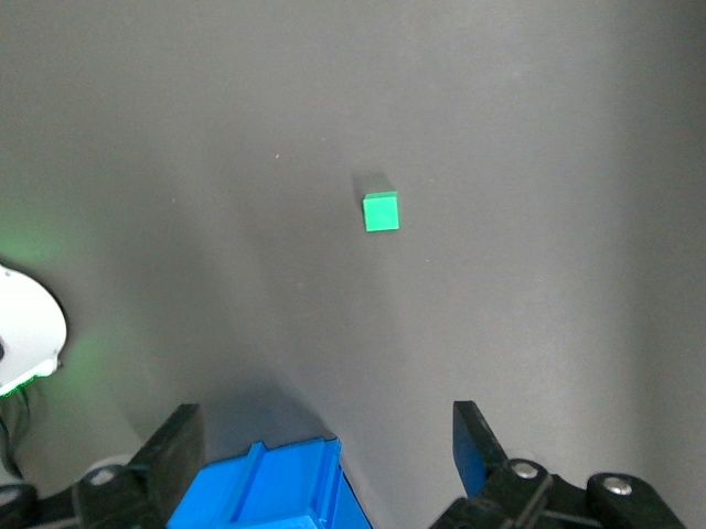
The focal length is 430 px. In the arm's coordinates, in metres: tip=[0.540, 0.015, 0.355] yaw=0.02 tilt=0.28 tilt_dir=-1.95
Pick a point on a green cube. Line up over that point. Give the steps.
Green cube: pixel (381, 214)
Where the gripper would land: (380, 220)
Error right in the image ≈ 0.001 m
Error up in the image ≈ 0.008 m
Image right, in the arm's axes = (cos(yaw), sin(yaw)) = (cos(0.02), sin(0.02)) = (1.000, 0.020)
Image up, in the arm's axes = (-sin(yaw), cos(yaw)) = (-0.020, 1.000)
Move = error right × image right + error up × image up = 0.001 × (1.000, 0.020) + 0.008 × (-0.020, 1.000) = (0.001, 0.008) m
Goal = tip + move = (0.540, 0.015) + (0.001, 0.008) = (0.541, 0.023) m
Length of the move = √(0.001² + 0.008²) = 0.008 m
Lined up already (within 0.02 m)? 0.008 < 0.02, so yes
